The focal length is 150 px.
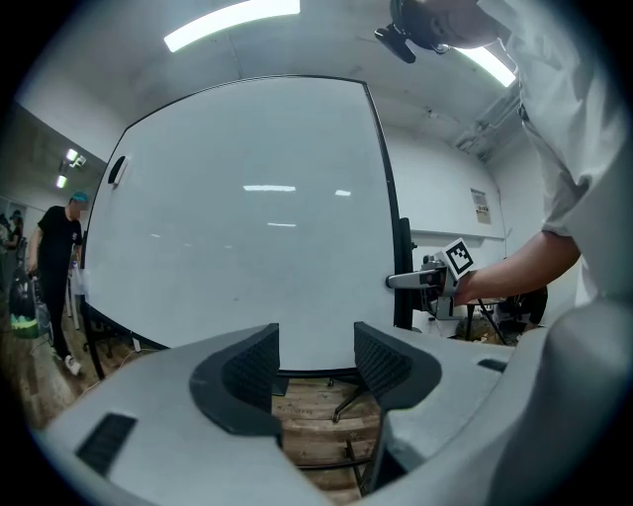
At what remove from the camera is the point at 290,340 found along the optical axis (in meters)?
0.265

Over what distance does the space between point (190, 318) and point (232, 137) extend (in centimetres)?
45.3

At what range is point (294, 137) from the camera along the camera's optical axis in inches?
12.23

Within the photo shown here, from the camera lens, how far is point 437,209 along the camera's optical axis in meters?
1.610

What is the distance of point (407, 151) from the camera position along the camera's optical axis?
1688 mm

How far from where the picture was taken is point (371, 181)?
311 mm

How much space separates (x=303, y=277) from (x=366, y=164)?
29.5cm

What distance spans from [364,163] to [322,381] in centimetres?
169.0

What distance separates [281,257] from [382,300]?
0.222m

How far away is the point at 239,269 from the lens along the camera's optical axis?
0.896ft

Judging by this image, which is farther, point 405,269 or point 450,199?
point 450,199

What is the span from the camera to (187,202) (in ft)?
0.916

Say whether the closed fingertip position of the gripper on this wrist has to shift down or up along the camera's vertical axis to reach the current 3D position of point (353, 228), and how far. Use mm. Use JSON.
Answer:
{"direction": "up", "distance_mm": 102}

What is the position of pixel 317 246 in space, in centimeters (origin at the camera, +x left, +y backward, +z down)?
(0.1, -28.8, -1.2)

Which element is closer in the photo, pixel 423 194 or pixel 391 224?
pixel 391 224

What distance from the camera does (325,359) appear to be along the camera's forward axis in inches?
10.43

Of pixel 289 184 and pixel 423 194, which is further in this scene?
pixel 423 194

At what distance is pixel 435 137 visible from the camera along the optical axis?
1707 millimetres

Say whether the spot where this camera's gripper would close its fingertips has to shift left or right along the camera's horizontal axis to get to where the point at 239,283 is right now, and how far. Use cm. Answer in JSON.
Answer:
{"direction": "left", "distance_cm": 16.2}

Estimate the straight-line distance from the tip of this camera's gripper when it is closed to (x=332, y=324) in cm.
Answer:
18.7

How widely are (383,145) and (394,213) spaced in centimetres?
19.8

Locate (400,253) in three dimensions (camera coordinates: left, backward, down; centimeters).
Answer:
(-17.4, -29.7, 0.2)

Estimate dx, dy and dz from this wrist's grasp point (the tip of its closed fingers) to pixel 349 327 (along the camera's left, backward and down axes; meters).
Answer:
(-0.054, -0.166, 0.096)

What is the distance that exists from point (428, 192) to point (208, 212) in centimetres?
228.2

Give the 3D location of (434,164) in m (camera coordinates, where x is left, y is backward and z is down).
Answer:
(-1.700, -1.672, -1.294)
